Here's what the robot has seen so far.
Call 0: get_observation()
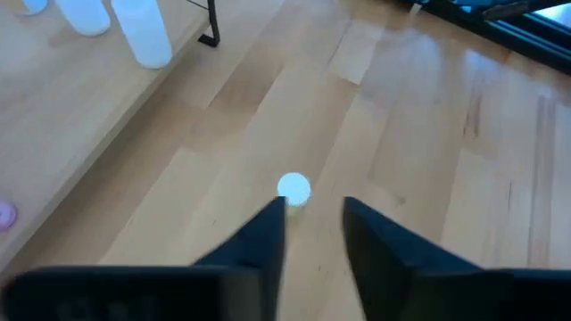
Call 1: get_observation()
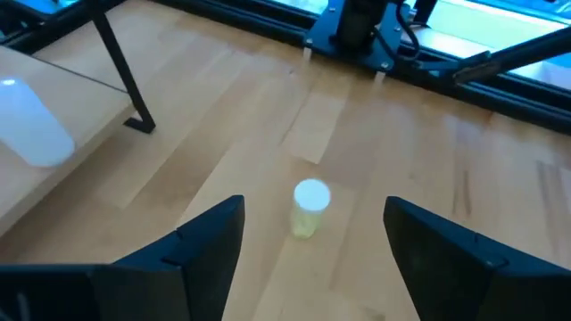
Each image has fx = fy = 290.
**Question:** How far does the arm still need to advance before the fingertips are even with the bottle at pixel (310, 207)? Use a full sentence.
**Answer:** The gripper's remaining advance to be level with the bottle at pixel (310, 207) is 85 mm.

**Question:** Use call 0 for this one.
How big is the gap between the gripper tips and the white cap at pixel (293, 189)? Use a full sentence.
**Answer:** Measured from the fingertips, the white cap at pixel (293, 189) is 116 mm away.

